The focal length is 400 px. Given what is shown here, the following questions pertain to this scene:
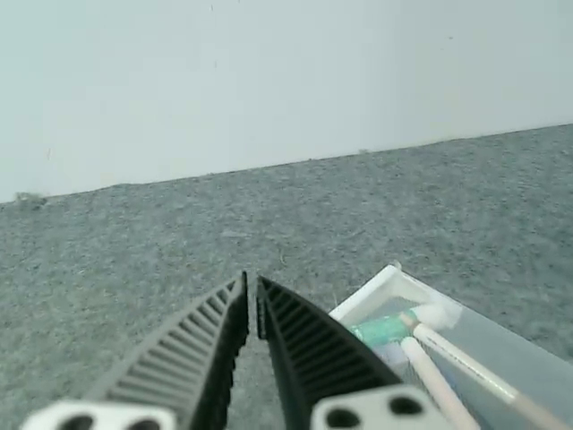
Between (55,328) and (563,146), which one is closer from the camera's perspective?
(55,328)

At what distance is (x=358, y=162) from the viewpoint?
0.49 metres

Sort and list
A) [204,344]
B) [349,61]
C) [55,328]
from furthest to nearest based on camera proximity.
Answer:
[349,61]
[55,328]
[204,344]

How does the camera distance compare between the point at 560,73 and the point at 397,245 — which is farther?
the point at 560,73

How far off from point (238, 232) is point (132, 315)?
5.00 inches

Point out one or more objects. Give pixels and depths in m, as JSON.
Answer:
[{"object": "pale wall", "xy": [269, 73], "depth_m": 0.464}]

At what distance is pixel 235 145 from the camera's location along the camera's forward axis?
0.51 meters

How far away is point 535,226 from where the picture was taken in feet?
1.27

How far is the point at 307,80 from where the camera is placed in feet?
1.55

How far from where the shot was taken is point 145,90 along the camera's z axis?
462 millimetres

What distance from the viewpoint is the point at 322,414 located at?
71mm

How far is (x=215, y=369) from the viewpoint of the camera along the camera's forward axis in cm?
8.9

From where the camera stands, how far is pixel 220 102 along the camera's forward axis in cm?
47.9

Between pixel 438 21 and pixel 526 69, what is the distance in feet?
0.46

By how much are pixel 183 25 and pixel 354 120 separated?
22.6 centimetres

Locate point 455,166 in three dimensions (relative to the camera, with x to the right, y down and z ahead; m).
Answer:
(0.197, -0.060, 0.471)

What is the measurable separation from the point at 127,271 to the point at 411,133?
14.99 inches

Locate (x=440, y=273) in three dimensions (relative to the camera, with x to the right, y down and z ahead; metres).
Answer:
(0.133, 0.048, 0.348)
